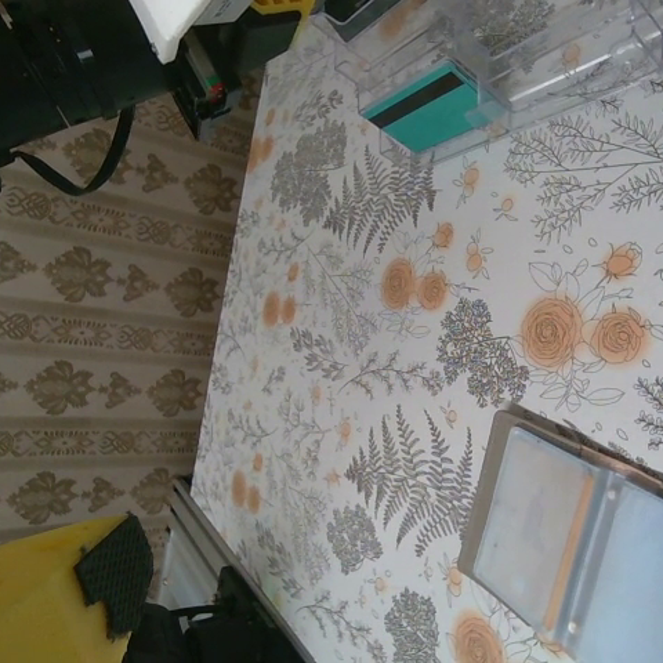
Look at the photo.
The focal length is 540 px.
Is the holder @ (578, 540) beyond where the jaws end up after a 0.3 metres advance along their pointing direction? no
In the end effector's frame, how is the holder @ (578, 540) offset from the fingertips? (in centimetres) 8.4 centimetres to the right, 13.6 centimetres down, 12.8 centimetres forward
